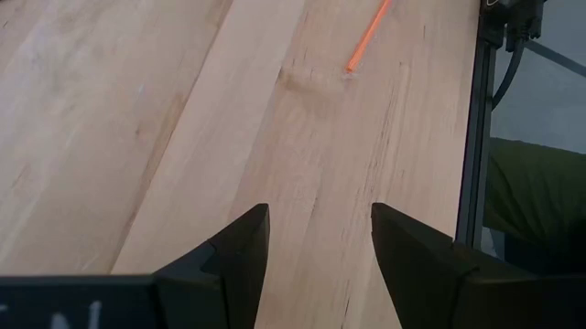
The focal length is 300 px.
3D dist the surface at (252, 165) to the surface at (332, 15): 13 cm
the surface at (332, 15) camera distance: 22 cm
lens-to-surface at (252, 165) distance: 18 cm
more distant: the surface at (438, 183) or the surface at (472, 45): the surface at (472, 45)
the surface at (560, 18) depth beyond the surface at (437, 37): 112 cm
